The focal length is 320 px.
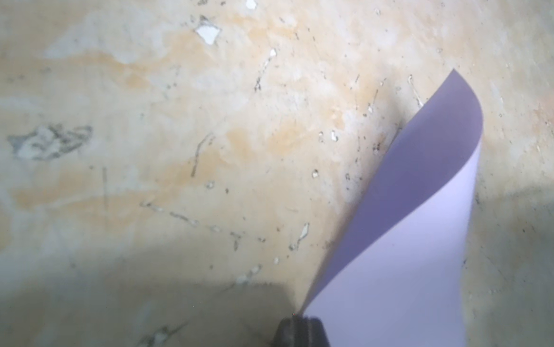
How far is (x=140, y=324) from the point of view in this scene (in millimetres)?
77

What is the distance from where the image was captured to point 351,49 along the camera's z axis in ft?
0.45

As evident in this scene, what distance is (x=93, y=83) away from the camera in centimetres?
8.0

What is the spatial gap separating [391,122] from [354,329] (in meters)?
0.09

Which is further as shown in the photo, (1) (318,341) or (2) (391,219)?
(2) (391,219)

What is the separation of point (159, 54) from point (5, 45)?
0.03 meters

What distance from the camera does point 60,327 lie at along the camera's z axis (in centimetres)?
7.0

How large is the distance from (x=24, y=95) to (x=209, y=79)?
4.3 cm

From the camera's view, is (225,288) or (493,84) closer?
(225,288)

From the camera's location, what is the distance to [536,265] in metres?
0.21

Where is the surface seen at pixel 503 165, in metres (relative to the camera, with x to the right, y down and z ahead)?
(0.164, -0.005, 0.216)

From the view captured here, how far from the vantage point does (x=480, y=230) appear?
0.17 m

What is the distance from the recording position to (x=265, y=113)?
0.10 metres

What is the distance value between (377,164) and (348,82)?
35mm

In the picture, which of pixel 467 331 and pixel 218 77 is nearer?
pixel 218 77

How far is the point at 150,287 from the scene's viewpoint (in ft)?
0.26

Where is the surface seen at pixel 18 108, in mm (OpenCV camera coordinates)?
(-55, -13, 72)

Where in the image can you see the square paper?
(405, 262)
